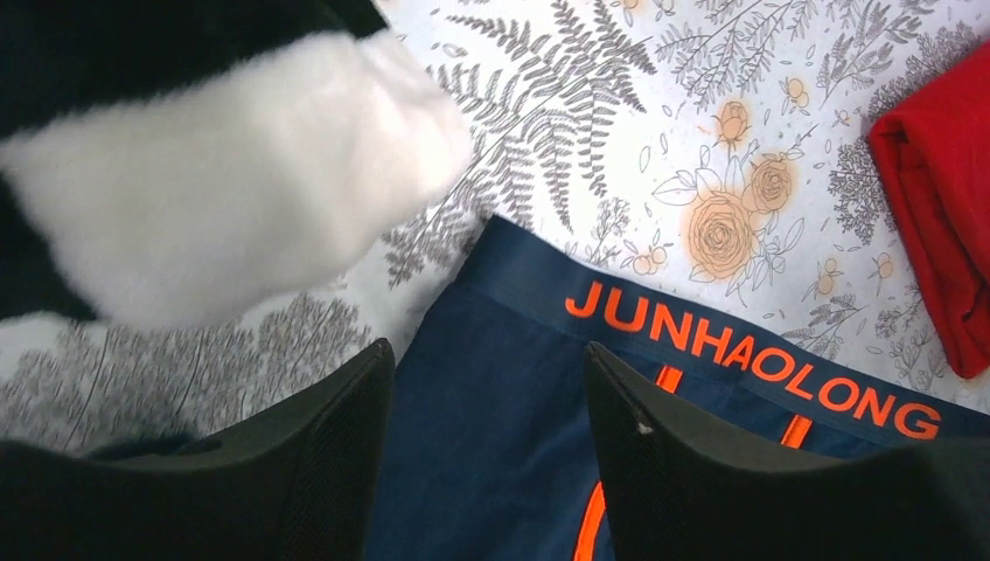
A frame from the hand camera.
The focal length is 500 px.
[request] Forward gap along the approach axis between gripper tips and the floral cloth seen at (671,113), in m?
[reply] About 0.134 metres.
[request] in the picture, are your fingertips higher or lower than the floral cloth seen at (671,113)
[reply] Lower.
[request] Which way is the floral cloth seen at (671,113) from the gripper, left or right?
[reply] Right.
